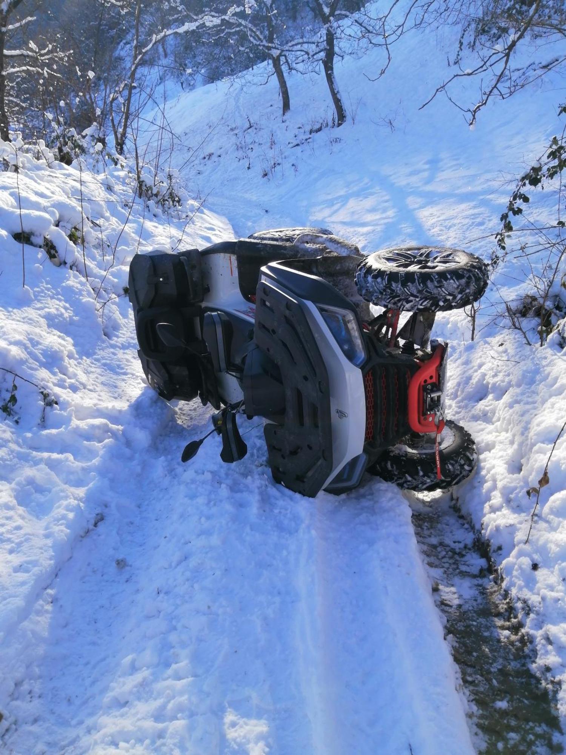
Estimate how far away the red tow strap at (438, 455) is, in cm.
285.0
